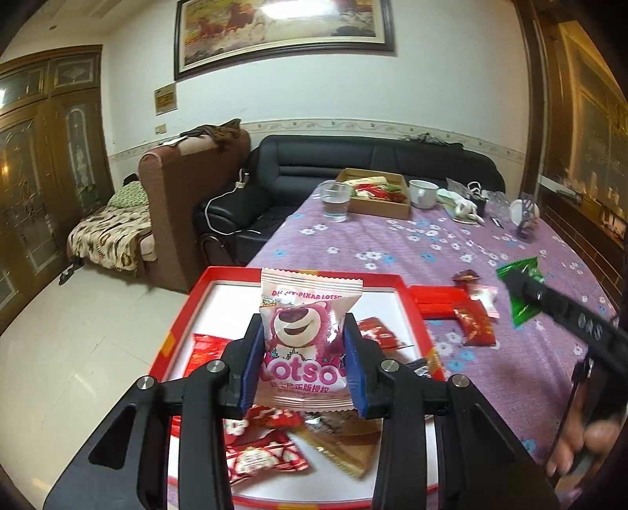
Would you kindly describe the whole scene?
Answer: This is a living room with pale walls, dark seating and wooden doors on the left. In the foreground, black gripper jaws hold a small pink packet above a red-rimmed tray of wrapped snacks, on a table with a purple floral cloth. A glass, a white cup and a box of other items sit farther back on the table, and a hand holding a black device is visible on the right.
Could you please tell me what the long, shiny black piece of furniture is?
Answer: It is a black sofa with a leather-like finish.
Of the red tray near (188, 310) and the surface at (247, 112), which sits deeper in the scene? Tell me briefly.
Answer: I'd go with the surface at (247, 112).
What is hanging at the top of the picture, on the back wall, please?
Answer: It is a large framed picture in a dark frame.
does the spot near (451, 251) sit closer to the lens than the pink Lotso packet near (304, 334) does
Answer: nope
At what distance from the camera does the brown armchair near (188, 196) appear? I need it in meters. Tell me briefly.
Answer: Roughly 1.22 m from the viewpoint.
